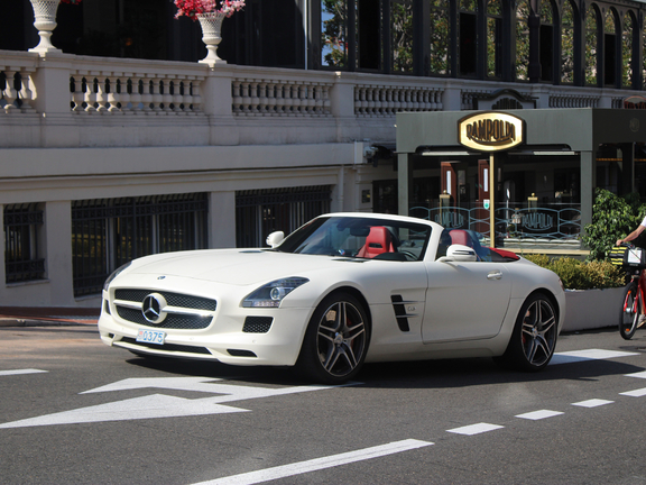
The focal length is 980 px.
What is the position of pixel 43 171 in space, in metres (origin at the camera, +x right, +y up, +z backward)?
(-3.78, 0.96, -13.26)

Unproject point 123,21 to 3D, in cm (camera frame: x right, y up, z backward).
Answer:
(-425, 470, -2092)

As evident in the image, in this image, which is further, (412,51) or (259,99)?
(412,51)

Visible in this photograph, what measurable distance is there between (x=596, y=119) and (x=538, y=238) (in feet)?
7.45

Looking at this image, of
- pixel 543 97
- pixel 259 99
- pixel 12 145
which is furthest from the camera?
pixel 543 97

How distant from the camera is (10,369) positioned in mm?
8012

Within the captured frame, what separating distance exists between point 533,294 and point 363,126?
10.7 m

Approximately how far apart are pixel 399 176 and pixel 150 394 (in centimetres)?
1241

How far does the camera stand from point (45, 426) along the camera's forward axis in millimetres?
6146

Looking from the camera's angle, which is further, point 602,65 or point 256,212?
point 602,65

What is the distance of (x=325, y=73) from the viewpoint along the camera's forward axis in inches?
744

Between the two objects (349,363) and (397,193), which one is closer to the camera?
(349,363)

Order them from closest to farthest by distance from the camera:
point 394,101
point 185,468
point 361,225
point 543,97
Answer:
point 185,468 → point 361,225 → point 394,101 → point 543,97

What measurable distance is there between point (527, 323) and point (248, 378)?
2.97m

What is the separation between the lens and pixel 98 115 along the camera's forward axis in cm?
1434

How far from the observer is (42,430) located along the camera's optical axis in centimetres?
604

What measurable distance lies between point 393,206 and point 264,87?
4.86m

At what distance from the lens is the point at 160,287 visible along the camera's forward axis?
25.3 feet

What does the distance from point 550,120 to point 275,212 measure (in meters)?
5.20

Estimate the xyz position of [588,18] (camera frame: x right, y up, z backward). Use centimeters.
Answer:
(787, 664, -2891)

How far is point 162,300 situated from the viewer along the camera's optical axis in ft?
25.2

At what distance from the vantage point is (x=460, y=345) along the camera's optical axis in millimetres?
8812

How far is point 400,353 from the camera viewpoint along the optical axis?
8.34m
